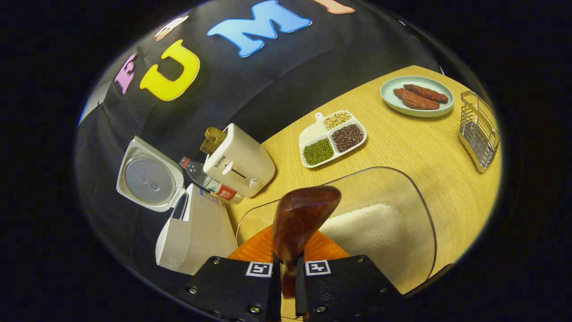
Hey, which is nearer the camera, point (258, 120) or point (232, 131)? point (232, 131)
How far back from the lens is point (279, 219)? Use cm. 7.1
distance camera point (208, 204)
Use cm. 29.1
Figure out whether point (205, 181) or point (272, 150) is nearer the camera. point (205, 181)
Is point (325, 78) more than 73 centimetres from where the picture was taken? No
